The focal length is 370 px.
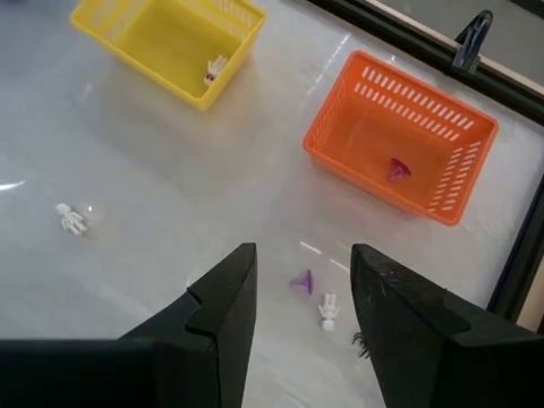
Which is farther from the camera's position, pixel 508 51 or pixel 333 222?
pixel 508 51

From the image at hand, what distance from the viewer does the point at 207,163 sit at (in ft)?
1.24

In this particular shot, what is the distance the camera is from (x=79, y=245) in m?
0.36

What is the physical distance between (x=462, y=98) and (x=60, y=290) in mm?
459

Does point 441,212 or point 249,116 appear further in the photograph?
point 249,116

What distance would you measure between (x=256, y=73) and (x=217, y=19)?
0.07 meters

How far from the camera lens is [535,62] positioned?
1.40m

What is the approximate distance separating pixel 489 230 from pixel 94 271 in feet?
1.29

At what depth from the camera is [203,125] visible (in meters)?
0.38

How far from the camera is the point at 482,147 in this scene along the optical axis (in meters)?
0.33

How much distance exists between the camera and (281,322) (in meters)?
0.35

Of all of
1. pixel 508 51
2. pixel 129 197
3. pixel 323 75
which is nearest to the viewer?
pixel 129 197

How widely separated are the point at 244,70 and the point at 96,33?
0.474 feet

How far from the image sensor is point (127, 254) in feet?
1.17

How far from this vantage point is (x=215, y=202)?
14.55 inches

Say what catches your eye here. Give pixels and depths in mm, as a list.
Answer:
- white skeleton (328, 308): 351 mm
- purple cone (305, 279): 358 mm

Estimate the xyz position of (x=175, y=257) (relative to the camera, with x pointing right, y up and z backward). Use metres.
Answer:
(-0.094, -0.052, -0.358)

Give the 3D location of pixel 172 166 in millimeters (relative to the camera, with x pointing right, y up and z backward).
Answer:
(-100, 39, -375)
